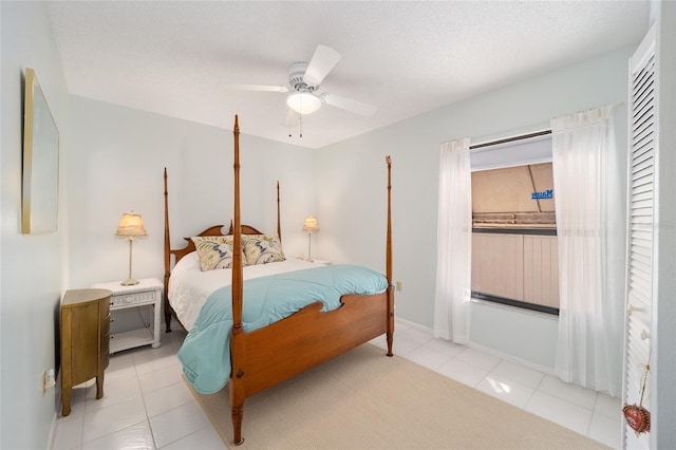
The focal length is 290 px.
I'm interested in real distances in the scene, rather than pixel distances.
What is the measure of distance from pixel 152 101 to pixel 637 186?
3.73m

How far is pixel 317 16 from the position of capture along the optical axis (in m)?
1.70

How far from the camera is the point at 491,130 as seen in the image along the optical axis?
8.83ft

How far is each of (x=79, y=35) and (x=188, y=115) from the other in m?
1.40

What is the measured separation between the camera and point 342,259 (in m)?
4.27

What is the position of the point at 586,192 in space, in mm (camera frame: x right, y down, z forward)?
(1861, -241, 2135)

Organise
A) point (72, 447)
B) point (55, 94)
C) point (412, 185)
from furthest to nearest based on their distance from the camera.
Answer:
point (412, 185) > point (55, 94) > point (72, 447)

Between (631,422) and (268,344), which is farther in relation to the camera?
(268,344)

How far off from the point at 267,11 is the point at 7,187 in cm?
151

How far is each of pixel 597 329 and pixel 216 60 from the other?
3.47 m

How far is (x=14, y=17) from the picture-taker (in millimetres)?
1060

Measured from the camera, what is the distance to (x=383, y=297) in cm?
265

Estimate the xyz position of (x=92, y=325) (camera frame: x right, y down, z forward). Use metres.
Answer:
(-1.68, 0.69, 1.95)

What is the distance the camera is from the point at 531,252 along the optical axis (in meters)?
2.76

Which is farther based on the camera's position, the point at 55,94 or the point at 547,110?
the point at 547,110

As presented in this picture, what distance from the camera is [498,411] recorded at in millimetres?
1917

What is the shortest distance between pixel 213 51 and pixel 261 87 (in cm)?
48

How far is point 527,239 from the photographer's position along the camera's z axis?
276cm

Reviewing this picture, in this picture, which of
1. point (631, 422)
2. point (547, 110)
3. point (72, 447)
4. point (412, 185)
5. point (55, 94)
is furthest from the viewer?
point (412, 185)

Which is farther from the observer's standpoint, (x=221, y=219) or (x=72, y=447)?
(x=221, y=219)

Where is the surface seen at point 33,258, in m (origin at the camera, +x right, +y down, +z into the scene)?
(-1.38, 0.15, 1.29)

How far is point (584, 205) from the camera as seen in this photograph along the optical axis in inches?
84.4

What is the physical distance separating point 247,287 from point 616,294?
2610 millimetres
